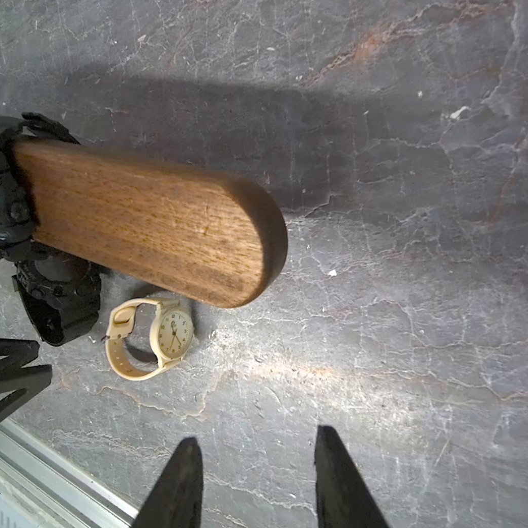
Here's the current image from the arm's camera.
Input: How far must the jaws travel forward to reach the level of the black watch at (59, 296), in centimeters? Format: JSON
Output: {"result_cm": 14.1}
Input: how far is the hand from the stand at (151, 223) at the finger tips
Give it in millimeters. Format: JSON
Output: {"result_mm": 94}
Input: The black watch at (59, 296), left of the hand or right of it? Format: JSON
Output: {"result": "left"}
